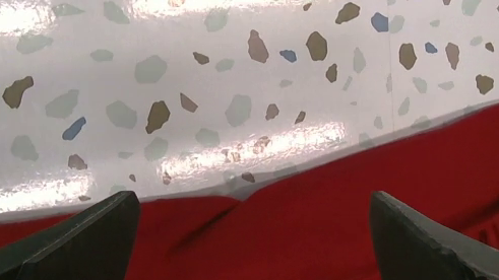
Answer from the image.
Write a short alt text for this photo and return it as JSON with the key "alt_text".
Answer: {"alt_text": "Red fabric along the edge of a glossy white surface with speckled terrazzo-style chips, with dark gripper fingers at the bottom corners"}
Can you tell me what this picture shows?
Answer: It shows a shiny, pale surface speckled with coloured chips, with red cloth lying across the lower part and two dark gripper fingers at the bottom corners.
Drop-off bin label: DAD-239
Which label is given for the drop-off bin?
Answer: The drop-off bin's label is DAD-239.
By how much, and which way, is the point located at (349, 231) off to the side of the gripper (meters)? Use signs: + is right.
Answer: +0.063
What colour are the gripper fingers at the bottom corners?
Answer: Dark grey or black
